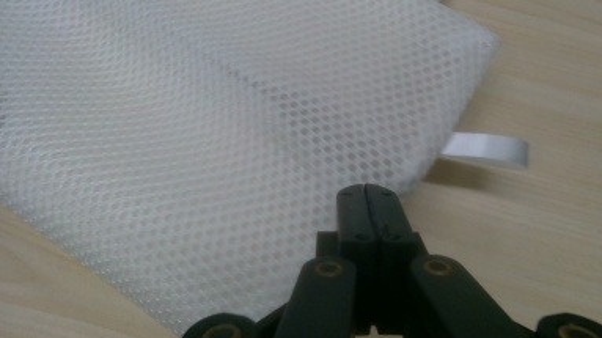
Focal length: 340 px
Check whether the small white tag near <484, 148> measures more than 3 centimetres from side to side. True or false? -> false
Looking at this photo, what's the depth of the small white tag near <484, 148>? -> 14.4 centimetres
